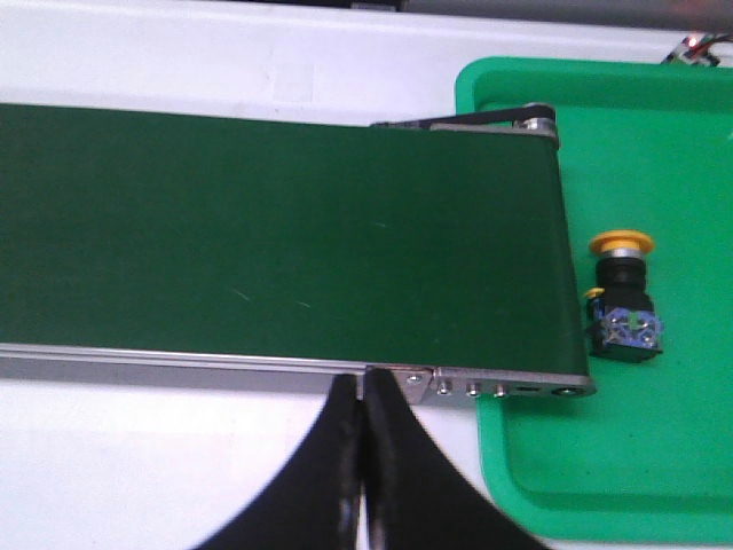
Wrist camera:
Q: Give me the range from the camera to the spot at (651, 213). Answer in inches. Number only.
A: 15.9
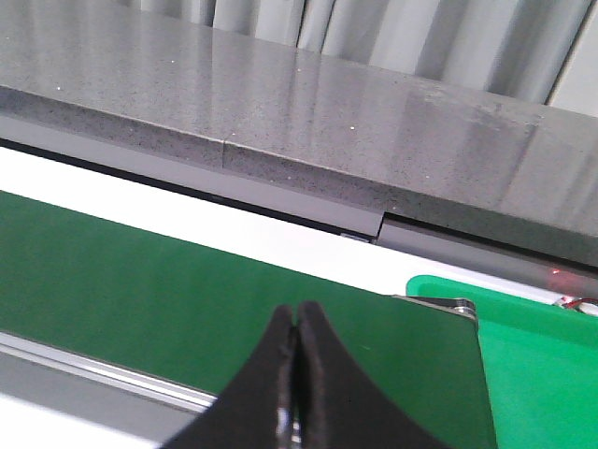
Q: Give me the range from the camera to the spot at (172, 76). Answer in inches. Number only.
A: 29.8
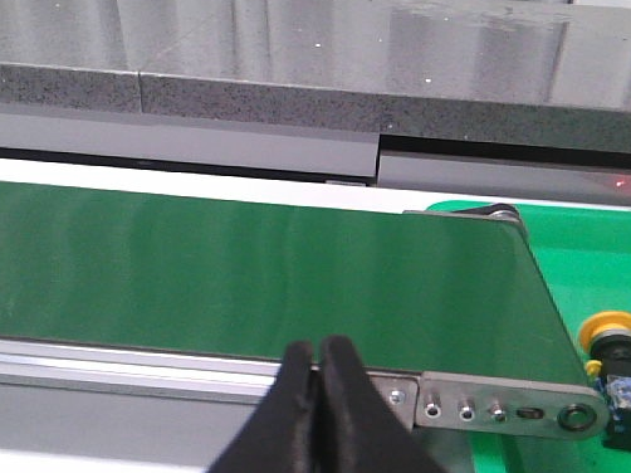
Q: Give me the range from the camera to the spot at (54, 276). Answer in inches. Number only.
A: 12.7
